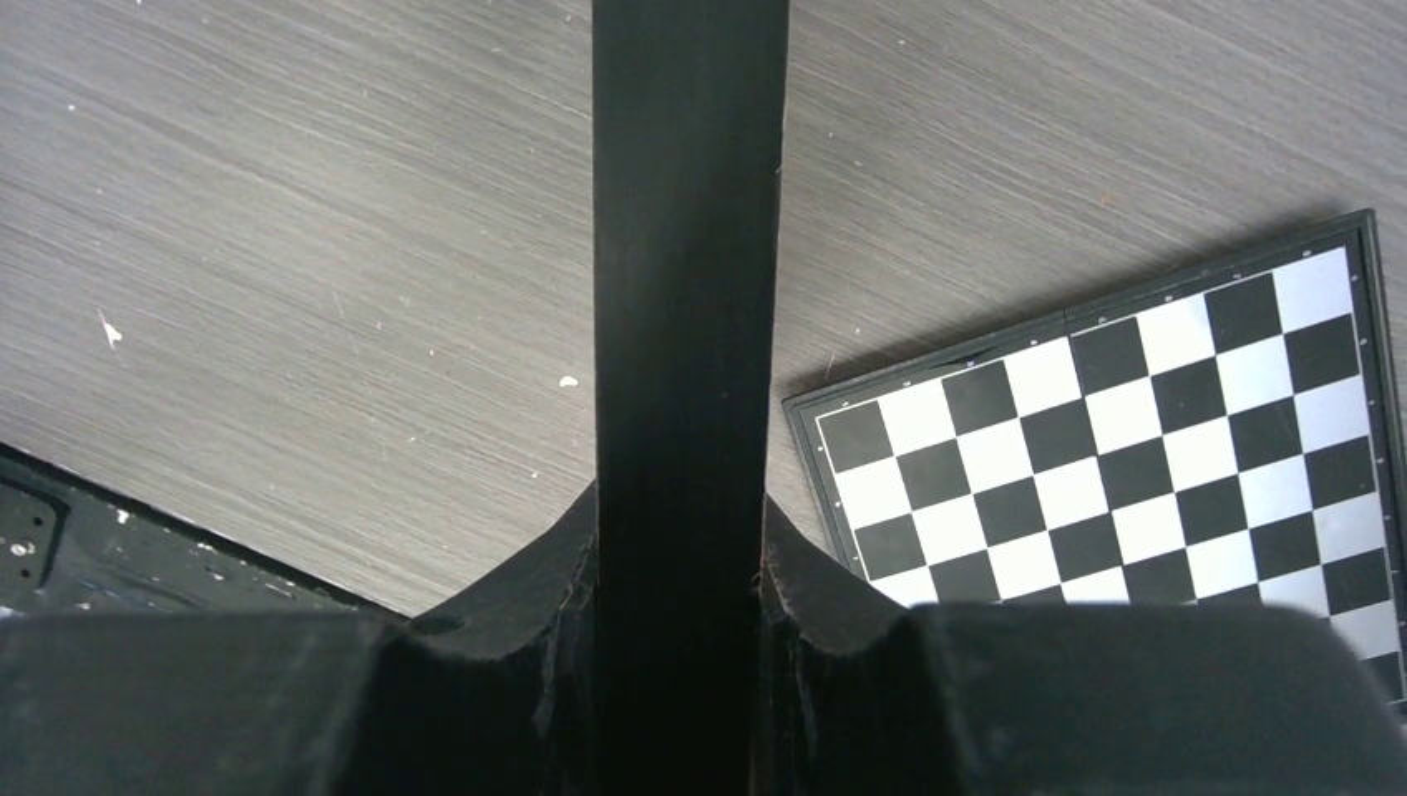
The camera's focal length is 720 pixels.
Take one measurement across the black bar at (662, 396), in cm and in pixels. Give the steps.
Physical size ≈ 2.3 cm
Edges: (598, 396), (767, 396)
Apparent size = 767 − 598 = 169 px
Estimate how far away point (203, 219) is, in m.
0.412
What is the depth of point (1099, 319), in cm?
38.4
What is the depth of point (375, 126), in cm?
39.5
